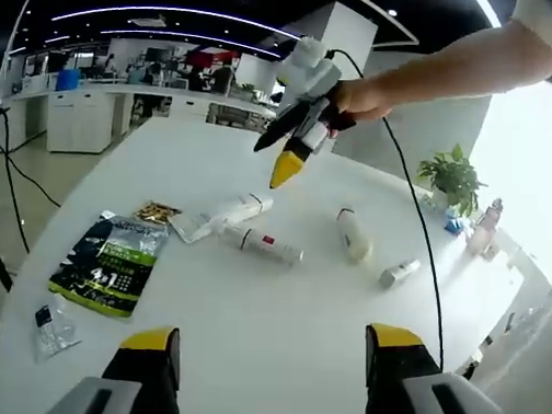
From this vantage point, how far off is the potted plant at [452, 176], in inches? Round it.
Around 33 in.
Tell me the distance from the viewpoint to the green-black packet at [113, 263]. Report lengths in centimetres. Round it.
Around 21 cm.
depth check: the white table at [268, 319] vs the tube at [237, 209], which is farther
The tube.
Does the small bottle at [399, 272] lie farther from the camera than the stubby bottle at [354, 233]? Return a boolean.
False
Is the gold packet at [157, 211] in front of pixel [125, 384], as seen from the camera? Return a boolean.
False
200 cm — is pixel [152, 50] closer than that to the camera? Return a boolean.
False
